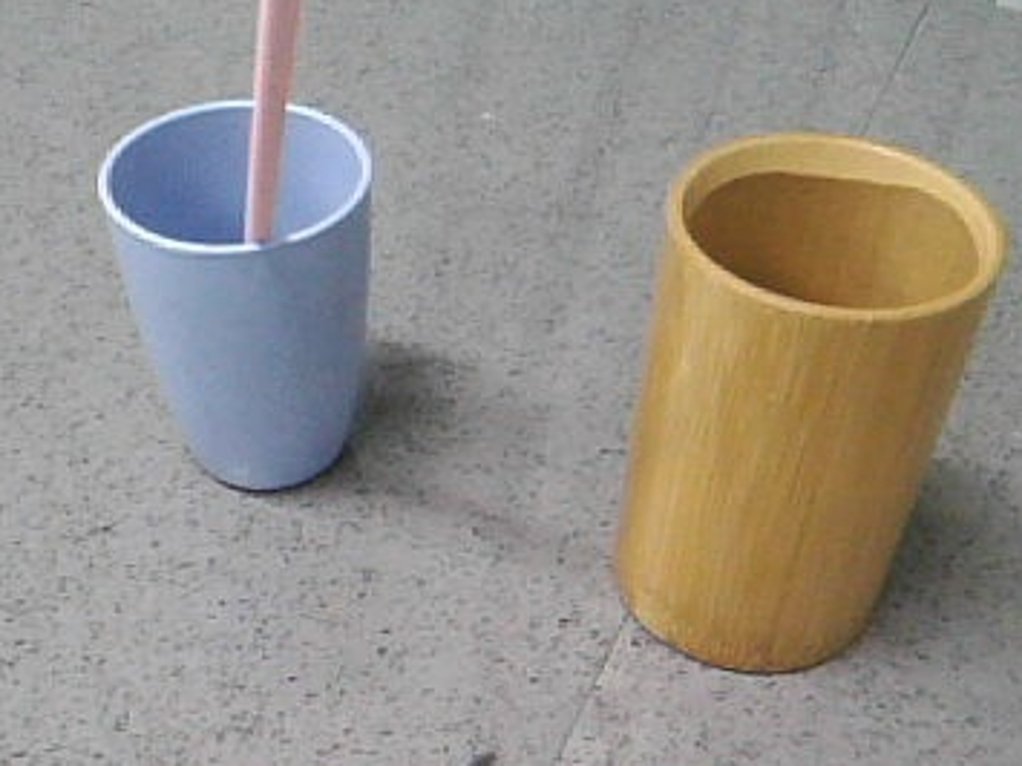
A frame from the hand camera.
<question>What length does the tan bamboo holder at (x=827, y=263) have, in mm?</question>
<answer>About 147 mm</answer>
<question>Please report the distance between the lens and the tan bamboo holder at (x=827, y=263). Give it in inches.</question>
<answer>About 15.6 in</answer>
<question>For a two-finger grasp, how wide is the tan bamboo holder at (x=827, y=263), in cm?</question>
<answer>About 7.7 cm</answer>
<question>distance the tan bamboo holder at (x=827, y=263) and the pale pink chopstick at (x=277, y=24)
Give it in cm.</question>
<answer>About 17.6 cm</answer>
